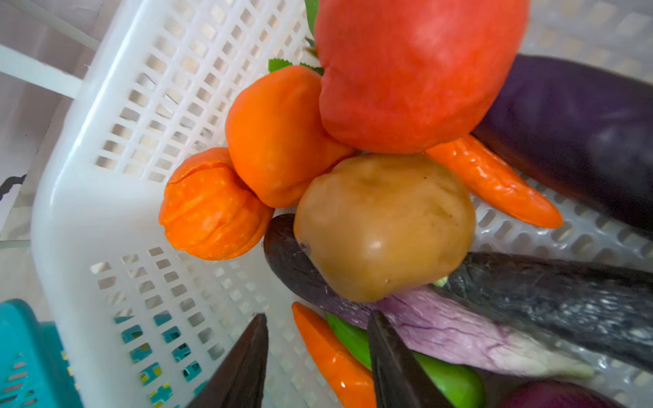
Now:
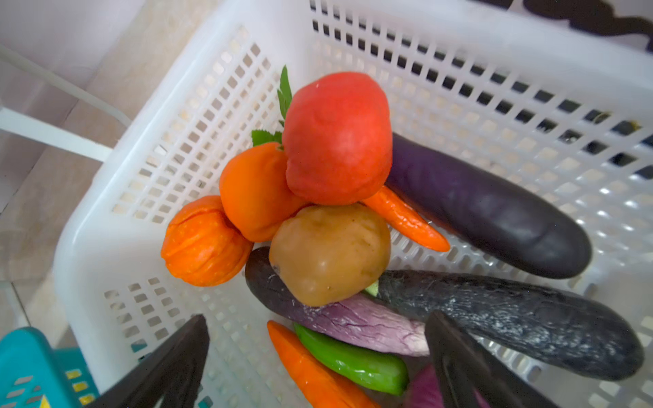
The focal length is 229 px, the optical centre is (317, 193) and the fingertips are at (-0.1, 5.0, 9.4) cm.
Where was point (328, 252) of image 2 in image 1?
[387, 227]
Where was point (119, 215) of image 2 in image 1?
[106, 170]
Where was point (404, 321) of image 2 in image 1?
[487, 325]
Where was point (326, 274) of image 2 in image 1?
[384, 260]
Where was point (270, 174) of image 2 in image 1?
[295, 110]
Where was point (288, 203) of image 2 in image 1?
[321, 152]
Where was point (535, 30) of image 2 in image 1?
out of view
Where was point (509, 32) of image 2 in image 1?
out of view
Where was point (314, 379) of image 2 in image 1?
[353, 383]
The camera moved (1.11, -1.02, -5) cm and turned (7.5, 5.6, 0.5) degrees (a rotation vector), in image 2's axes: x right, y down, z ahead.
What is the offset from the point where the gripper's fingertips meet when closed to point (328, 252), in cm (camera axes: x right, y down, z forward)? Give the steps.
In image 1: (387, 227)
Lens distortion: small
Without the rotation = (387, 227) rotated by (-7.5, -5.6, -0.5) degrees = (365, 257)
Disparity in x = 365 - 328 = 37 px
Pixels from centre = 365 - 317 = 48 px
Depth = (focal length * move right - pixels from centre * move ahead) / disparity = (229 * 1.11 - 48 * (-5)) / 37 = (254.19 - (-240)) / 37 = 494.19 / 37 = 13.4 cm
Right of the camera: about 0.7 cm
Down from the camera: about 3.2 cm
Offset = (right, down, depth) - fingertips = (0.7, 3.2, 13.4) - (-0.1, 5.0, 9.4) = (0.8, -1.8, 4.0) cm
Between the fingers? no
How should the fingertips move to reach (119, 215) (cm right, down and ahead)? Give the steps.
In image 1: (106, 170)
Lens distortion: small
Without the rotation = (106, 170) rotated by (-7.5, -5.6, -0.5) degrees = (61, 201)
Disparity in x = 61 - 119 = -58 px
Pixels from centre = 61 - 317 = -256 px
Depth = (focal length * move right - pixels from centre * move ahead) / disparity = (229 * 1.11 - (-256) * (-5)) / (-58) = (254.19 - 1280) / (-58) = -1025.81 / (-58) = 17.7 cm
Right of the camera = (x - centre x) * depth / focal length = (119 - 317) * 17.7 / 229 = -15.3 cm
Down from the camera = (y - centre y) * depth / focal length = (215 - 193) * 17.7 / 229 = 1.7 cm
Offset = (right, down, depth) - fingertips = (-15.3, 1.7, 17.7) - (-0.1, 5.0, 9.4) = (-15.2, -3.3, 8.3) cm
Between the fingers? no
